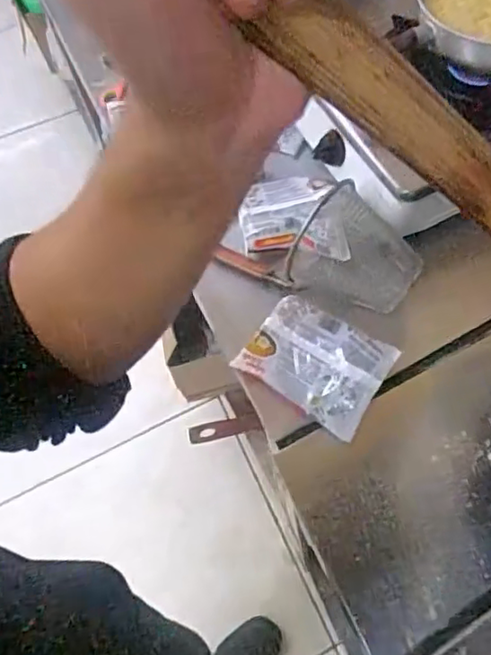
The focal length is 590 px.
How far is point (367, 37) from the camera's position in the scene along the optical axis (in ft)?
0.709

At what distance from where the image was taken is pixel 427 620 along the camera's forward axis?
0.568 metres

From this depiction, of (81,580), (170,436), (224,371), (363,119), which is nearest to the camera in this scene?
(363,119)

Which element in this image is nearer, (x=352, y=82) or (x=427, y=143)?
(x=352, y=82)

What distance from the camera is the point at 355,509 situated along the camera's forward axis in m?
0.617

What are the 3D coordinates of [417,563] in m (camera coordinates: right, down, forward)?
(0.165, 0.221, 0.590)

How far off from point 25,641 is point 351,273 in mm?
458

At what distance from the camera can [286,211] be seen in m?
0.740

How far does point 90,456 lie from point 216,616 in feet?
1.598

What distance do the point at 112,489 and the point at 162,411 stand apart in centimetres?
23.3

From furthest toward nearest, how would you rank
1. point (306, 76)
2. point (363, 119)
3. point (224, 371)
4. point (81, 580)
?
1. point (224, 371)
2. point (81, 580)
3. point (363, 119)
4. point (306, 76)

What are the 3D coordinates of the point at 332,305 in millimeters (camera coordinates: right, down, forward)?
(102, -27, 689)

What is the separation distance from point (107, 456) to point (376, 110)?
147.4cm

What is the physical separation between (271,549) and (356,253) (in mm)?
1060

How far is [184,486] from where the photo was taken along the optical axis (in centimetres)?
159.3

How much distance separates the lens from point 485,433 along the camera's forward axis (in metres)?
0.624

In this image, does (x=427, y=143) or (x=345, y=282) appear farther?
(x=345, y=282)

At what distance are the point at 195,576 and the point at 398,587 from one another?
1.090 meters

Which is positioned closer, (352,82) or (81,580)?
(352,82)

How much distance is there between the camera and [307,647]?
133.8 cm

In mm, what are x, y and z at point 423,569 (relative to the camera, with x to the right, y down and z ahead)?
(170, 225, 588)

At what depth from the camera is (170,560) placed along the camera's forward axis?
1.593 m

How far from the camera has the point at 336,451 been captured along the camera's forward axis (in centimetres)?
63.8
